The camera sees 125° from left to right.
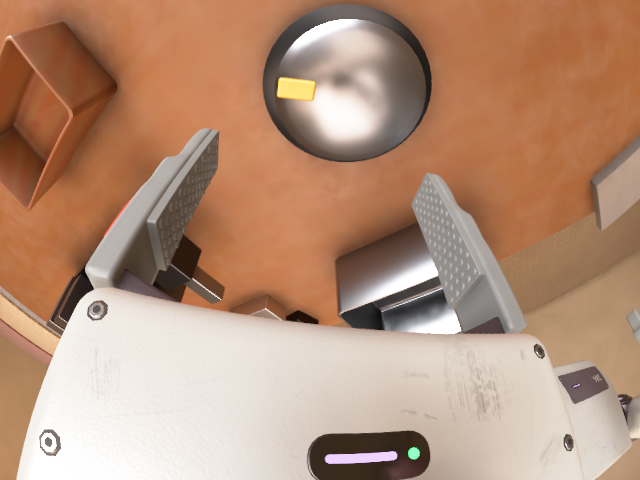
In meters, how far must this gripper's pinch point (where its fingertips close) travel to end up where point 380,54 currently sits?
0.118

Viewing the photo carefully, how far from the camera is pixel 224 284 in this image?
1.440 feet

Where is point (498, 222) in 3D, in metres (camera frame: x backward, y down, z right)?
(-0.358, -0.024, 0.250)

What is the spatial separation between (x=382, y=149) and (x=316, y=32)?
114mm

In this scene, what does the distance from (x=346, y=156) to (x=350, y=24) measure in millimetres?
113

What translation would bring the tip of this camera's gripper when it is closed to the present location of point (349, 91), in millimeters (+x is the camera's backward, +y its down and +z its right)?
(-61, -77, 21)

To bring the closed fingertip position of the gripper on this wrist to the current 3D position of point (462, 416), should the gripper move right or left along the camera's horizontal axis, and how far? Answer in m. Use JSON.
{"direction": "right", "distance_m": 0.023}

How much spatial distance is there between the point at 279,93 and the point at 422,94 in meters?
0.115

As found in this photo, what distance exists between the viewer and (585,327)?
1.655 metres

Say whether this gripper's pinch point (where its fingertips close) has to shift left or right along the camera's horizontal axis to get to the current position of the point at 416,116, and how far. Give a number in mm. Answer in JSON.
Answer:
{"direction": "right", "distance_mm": 79}

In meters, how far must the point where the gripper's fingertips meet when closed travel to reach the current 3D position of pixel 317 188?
0.182

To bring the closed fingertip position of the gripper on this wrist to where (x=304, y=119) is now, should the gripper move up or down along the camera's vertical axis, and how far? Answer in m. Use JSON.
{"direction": "up", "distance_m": 0.061}

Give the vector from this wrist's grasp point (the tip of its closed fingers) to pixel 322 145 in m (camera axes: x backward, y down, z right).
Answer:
(-0.096, -0.044, 0.001)

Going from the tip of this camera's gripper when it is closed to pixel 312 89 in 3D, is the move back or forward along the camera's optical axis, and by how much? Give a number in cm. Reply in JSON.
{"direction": "forward", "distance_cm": 5.7}

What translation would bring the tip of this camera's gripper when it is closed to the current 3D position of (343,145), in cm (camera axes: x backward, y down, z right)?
(-9.6, -4.4, 1.8)

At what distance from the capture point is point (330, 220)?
35.5cm

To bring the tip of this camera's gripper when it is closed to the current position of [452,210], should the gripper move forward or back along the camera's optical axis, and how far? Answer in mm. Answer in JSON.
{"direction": "back", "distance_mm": 23}

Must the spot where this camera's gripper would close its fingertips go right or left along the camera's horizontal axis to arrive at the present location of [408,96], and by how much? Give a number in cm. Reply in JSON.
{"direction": "right", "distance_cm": 6.9}

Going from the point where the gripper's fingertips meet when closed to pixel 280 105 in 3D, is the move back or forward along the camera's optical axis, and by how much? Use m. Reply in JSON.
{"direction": "forward", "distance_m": 0.075}

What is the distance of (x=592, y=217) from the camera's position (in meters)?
1.343
